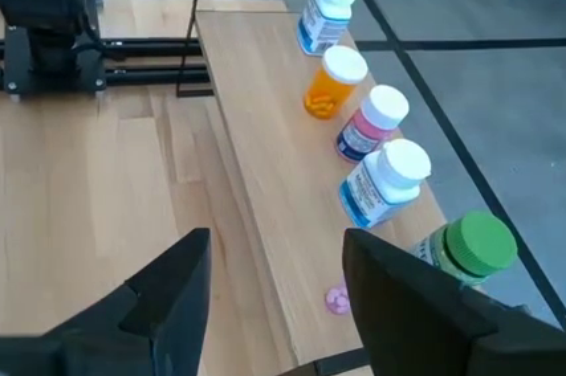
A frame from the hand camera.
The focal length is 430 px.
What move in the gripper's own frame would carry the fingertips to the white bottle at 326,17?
Right 3.6 inches, up 2.1 inches, forward 16.1 inches.

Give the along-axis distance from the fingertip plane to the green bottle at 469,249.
6.3 inches.

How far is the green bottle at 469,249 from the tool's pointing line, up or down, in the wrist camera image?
Down 3.8 inches.

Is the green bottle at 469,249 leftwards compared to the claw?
No.

